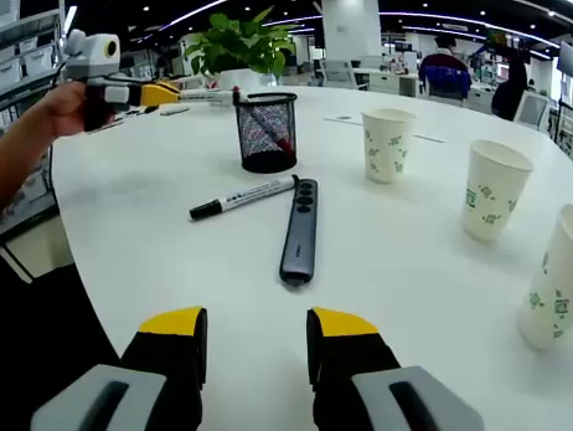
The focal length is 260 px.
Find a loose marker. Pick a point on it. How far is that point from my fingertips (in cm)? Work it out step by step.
Where the fingertips would meet: pixel (270, 299), depth ≈ 12.8 cm
Loose marker: pixel (242, 198), depth ≈ 28.4 cm
Ahead = object depth - fingertip depth = 28.4 - 12.8 = 15.6 cm
Right of the fingertips ≈ -1.8 cm
Down from the fingertips ≈ -5.0 cm
Distance = √(ahead² + right² + down²) = √(15.6² + (-1.8)² + (-5.0)²) = 16.5 cm
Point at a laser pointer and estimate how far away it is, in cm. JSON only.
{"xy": [299, 230], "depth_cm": 21.4}
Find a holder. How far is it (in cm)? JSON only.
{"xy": [267, 131], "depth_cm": 33.0}
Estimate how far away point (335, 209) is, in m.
0.26
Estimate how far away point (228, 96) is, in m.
0.35
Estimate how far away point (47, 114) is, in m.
0.29
